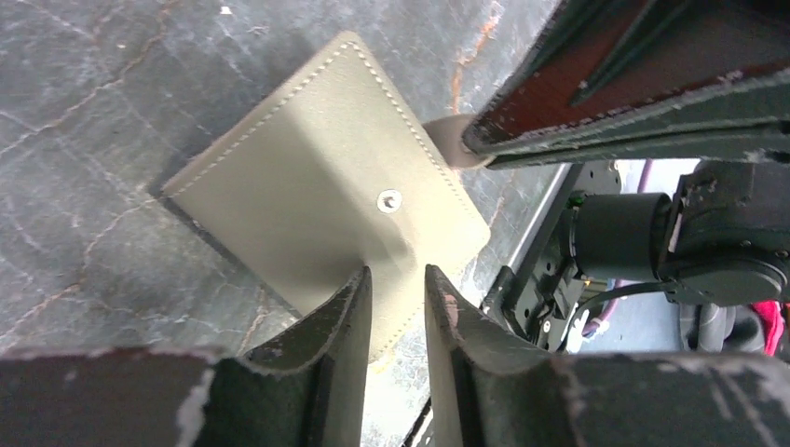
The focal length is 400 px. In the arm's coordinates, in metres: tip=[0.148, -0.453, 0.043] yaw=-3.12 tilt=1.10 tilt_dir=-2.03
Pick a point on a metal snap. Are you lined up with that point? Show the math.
Metal snap: at (388, 199)
Going straight down, the gripper lands at: (390, 274)
Gap right in the picture ~ -0.007 m
Gap up in the picture ~ 0.027 m
Picture right, in the arm's axes = (cos(yaw), sin(yaw)) = (cos(-3.12), sin(-3.12)) = (-1.000, -0.022)
Picture up, in the arm's axes = (-sin(yaw), cos(yaw)) = (0.022, -1.000)
Move = gap right * picture right + gap up * picture up = -0.007 * (-1.000, -0.022) + 0.027 * (0.022, -1.000) = (0.008, -0.027) m
Target = tip + move = (0.148, -0.453) + (0.008, -0.027) = (0.156, -0.480) m
Length of the move = sqrt(0.008**2 + (-0.027)**2) = 0.028 m
Lined up (within 0.02 m)? 0.028 >= 0.02, so no
